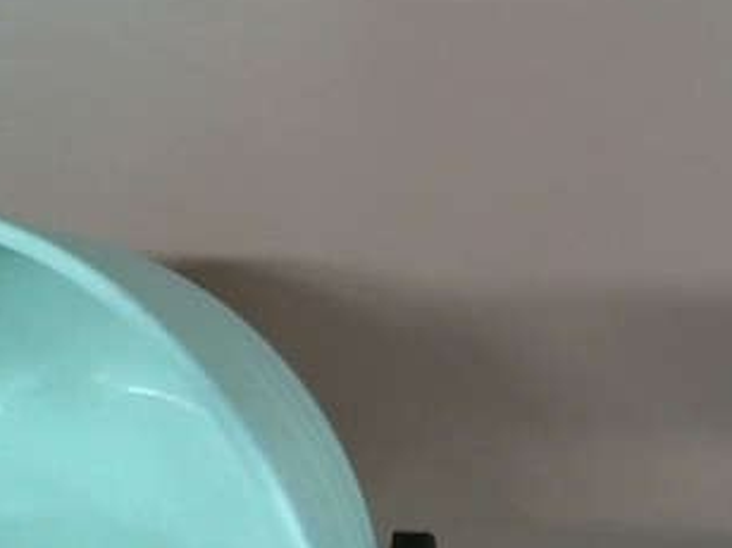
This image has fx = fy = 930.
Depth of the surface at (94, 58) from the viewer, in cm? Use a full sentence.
From where the picture was taken, the surface at (94, 58) is about 19.5 cm away.
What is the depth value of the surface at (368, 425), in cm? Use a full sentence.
Relative to the camera, the surface at (368, 425) sits at a depth of 20.0 cm.
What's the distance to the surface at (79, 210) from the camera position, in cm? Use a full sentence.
The surface at (79, 210) has a depth from the camera of 20.1 cm.
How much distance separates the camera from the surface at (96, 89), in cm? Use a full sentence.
The distance between the lens and the surface at (96, 89) is 19.6 cm.
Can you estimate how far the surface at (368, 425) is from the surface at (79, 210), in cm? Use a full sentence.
Measured in 3D, the distance from the surface at (79, 210) to the surface at (368, 425) is 7.6 cm.
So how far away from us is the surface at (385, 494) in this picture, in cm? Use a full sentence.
The camera's distance to the surface at (385, 494) comes out to 20.2 cm.
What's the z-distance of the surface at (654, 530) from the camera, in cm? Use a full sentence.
The surface at (654, 530) appears at a camera distance of 19.7 cm.
